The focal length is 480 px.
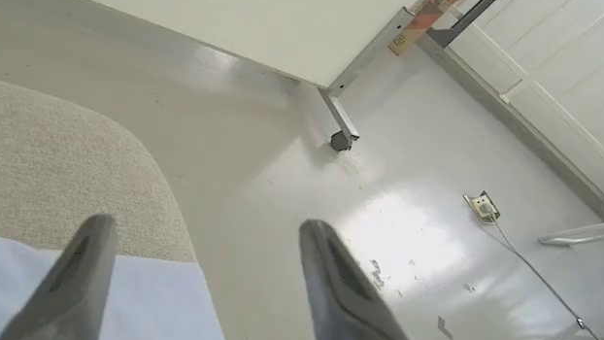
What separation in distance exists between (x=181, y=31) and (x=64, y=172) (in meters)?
0.867

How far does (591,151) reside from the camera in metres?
3.078

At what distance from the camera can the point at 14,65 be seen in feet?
2.646

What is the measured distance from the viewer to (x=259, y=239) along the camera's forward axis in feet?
3.248

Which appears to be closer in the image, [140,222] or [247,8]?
[140,222]

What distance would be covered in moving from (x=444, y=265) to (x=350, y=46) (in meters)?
0.651

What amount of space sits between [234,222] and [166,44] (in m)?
0.565

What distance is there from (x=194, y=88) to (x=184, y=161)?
11.00 inches

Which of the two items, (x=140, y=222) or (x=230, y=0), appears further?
(x=230, y=0)

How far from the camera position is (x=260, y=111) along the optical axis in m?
1.332

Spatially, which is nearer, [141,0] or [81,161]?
[81,161]

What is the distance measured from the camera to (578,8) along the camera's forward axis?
280.3 centimetres

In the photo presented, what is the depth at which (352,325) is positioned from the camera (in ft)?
0.268

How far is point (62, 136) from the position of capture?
32.3 cm

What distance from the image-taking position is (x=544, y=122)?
3.080 meters

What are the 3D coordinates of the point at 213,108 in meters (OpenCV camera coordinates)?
(-0.217, -0.153, 1.187)

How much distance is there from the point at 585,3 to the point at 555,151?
2.571 ft

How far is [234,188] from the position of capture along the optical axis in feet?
3.415

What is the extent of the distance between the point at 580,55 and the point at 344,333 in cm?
322.6

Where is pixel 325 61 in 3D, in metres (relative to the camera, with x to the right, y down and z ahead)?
(0.062, -0.293, 1.366)

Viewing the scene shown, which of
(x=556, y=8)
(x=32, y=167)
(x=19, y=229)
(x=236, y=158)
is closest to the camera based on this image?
(x=19, y=229)

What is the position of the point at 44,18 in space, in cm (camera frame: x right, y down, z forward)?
(-54.9, -33.1, 95.4)

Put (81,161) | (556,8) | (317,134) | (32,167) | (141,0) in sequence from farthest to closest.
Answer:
(556,8), (317,134), (141,0), (81,161), (32,167)
